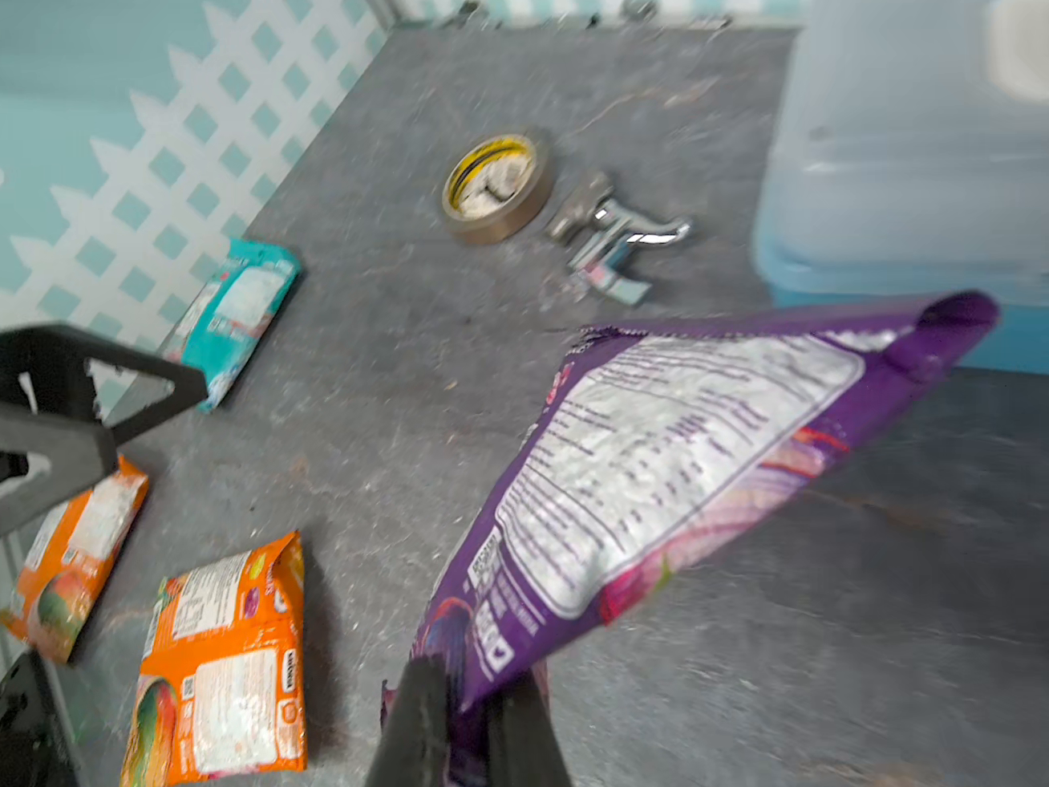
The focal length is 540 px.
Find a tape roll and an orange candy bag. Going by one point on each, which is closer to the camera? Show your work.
Tape roll: at (495, 192), depth ~ 44.1 cm
Orange candy bag: at (222, 693), depth ~ 34.0 cm
Comparison: 34.0 < 44.1
Answer: orange candy bag
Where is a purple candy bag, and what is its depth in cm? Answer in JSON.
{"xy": [698, 415], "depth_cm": 9.2}
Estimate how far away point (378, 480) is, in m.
0.388
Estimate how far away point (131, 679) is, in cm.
41.6
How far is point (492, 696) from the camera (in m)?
0.090
